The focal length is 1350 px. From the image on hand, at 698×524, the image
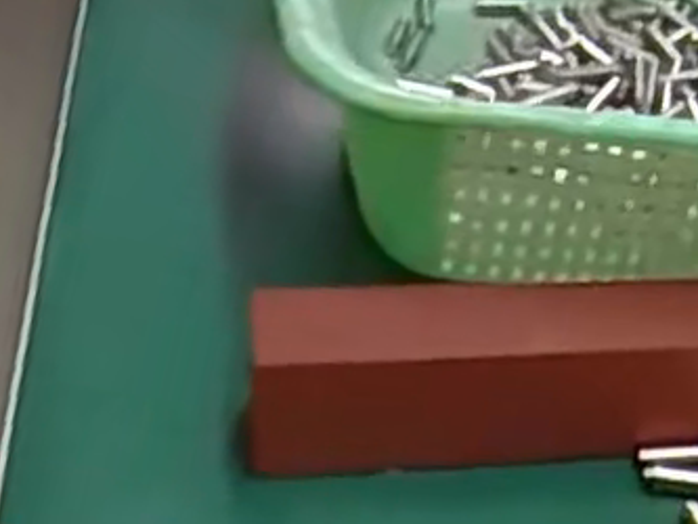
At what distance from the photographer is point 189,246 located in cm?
39.8

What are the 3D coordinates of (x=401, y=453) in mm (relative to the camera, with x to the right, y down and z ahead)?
(13, 47, 330)

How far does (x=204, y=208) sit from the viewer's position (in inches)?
15.97

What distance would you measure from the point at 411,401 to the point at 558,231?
0.066 m

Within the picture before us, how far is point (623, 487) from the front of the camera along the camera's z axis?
33.2 centimetres

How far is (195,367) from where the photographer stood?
0.393 m

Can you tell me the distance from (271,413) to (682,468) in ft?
0.339

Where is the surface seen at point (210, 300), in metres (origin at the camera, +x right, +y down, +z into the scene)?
(-0.038, 0.011, 0.393)

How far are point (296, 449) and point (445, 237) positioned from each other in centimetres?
6.8

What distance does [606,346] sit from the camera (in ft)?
1.042

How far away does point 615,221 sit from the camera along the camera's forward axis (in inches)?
13.69

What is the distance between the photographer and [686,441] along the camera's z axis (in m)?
0.338

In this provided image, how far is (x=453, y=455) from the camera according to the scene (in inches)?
13.08

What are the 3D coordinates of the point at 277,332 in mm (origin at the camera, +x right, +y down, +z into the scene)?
(-15, 16, 309)

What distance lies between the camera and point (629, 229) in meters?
0.349
